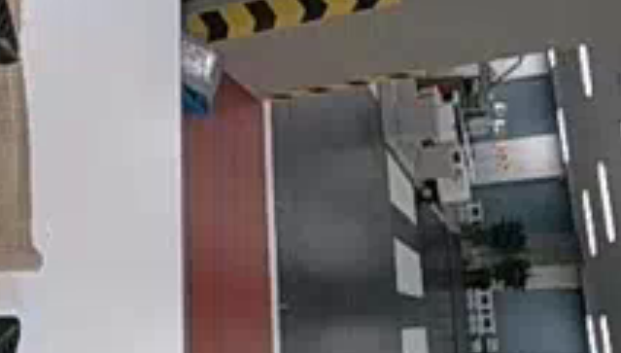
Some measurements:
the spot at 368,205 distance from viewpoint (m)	5.55
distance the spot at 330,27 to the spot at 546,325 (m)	11.92
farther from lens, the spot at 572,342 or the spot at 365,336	spot at 572,342
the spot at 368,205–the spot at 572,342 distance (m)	8.90
